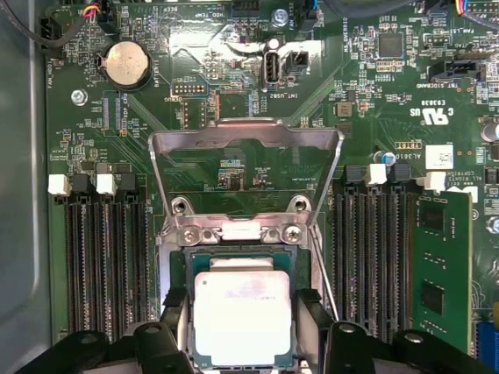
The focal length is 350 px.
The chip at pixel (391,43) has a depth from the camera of 0.161 m.
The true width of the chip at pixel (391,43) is 0.011 m.
